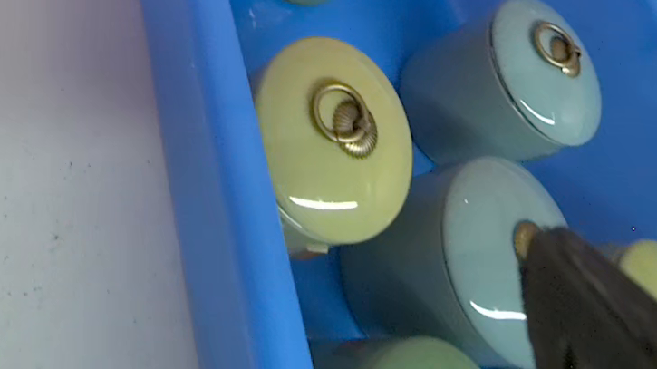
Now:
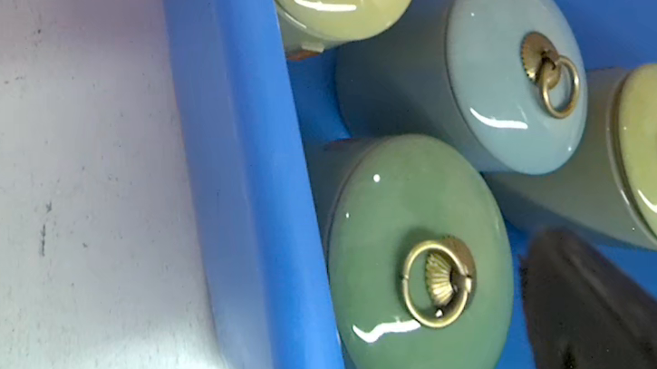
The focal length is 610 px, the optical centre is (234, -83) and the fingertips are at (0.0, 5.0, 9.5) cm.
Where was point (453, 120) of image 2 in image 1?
[454, 313]
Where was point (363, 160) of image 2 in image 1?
[373, 367]
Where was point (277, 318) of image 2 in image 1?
out of view
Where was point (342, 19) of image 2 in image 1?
[342, 219]
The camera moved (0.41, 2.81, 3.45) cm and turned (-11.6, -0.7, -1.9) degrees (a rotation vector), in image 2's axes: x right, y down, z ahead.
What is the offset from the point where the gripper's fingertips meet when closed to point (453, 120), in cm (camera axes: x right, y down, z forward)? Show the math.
In image 1: (454, 313)
Lens distortion: small, but non-square pixels can throw off triangulation
Estimated depth ~ 24.6 cm
Right of the camera ~ 8.8 cm
Down from the camera ~ 7.6 cm
Offset = (right, down, depth) - fingertips = (8.8, 7.6, 24.6) - (0.0, 5.0, 9.5) = (8.8, 2.6, 15.1) cm
Would closing now pinch that exact spot? no
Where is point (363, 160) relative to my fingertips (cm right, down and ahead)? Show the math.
In image 1: (373, 367)
Lens distortion: small, but non-square pixels can throw off triangulation
Estimated depth ~ 22.0 cm
Right of the camera ~ 4.7 cm
Down from the camera ~ 8.2 cm
Offset = (right, down, depth) - fingertips = (4.7, 8.2, 22.0) - (0.0, 5.0, 9.5) = (4.7, 3.2, 12.5) cm
Would closing now pinch that exact spot? no
